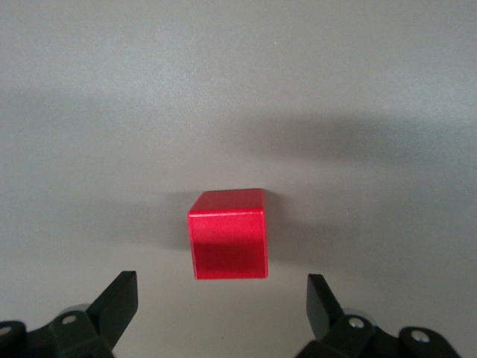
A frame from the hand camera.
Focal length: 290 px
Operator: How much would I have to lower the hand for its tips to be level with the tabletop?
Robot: 78 mm
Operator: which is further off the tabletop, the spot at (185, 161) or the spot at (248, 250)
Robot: the spot at (248, 250)
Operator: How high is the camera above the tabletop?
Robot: 222 mm
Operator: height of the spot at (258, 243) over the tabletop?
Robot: 48 mm
